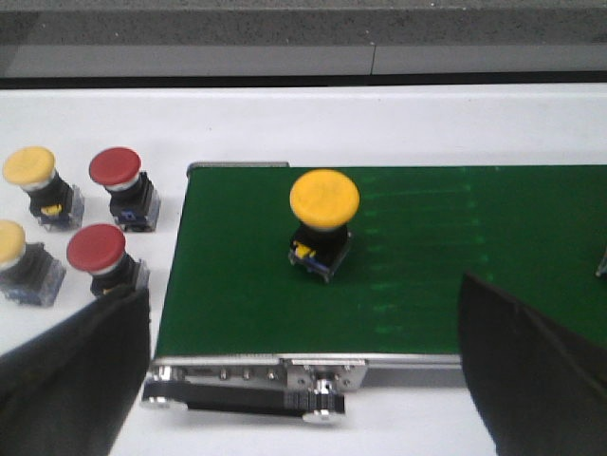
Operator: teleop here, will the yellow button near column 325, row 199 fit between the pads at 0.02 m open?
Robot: no
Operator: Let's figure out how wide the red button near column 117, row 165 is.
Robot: ~0.036 m
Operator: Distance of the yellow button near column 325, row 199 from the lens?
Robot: ~0.260 m
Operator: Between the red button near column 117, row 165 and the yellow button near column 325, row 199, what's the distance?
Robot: ~0.179 m
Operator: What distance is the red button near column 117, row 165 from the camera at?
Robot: ~0.351 m
